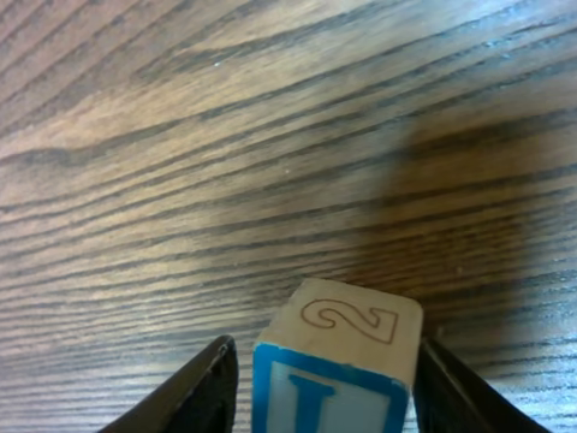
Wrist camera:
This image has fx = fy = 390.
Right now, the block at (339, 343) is 2.5 cm from the gripper tips.
